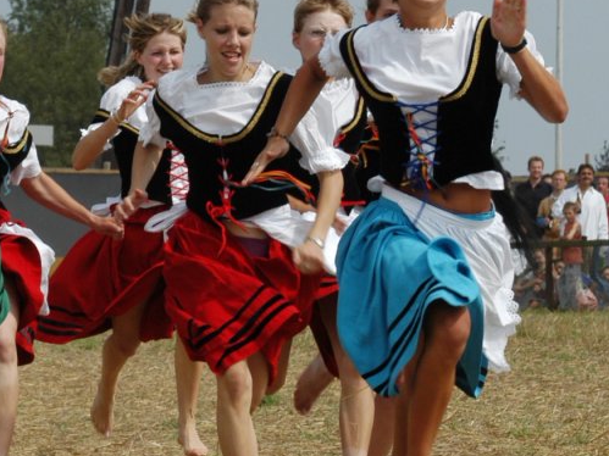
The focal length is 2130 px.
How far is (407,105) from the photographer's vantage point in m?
6.33

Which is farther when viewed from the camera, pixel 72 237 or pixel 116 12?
pixel 72 237

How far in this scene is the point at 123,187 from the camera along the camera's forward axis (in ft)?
33.0

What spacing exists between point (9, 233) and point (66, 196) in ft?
1.51

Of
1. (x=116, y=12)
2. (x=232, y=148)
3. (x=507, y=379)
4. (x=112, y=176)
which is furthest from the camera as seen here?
(x=112, y=176)

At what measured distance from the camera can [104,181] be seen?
121 ft

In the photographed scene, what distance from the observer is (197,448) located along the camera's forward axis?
8909 millimetres

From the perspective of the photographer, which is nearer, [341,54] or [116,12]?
[341,54]

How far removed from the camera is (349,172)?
8.77 meters

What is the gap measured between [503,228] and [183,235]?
1.36m

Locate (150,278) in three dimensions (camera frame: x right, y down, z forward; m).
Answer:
(-0.61, 0.20, 8.42)

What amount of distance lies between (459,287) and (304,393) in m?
2.60

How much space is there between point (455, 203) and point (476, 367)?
1.66 ft

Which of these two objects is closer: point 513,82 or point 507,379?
point 513,82

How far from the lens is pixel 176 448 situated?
956cm

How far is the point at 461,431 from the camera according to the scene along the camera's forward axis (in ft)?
33.3

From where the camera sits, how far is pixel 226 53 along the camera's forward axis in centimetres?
747

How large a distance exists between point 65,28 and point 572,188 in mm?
58436

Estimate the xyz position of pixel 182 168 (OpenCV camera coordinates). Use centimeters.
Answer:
(-50, -24, 879)

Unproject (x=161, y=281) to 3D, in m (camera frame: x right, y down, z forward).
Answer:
(-0.57, 0.21, 8.49)

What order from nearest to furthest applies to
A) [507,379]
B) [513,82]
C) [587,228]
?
[513,82]
[507,379]
[587,228]

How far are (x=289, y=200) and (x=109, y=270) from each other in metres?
1.37

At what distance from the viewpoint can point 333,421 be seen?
10.7 m
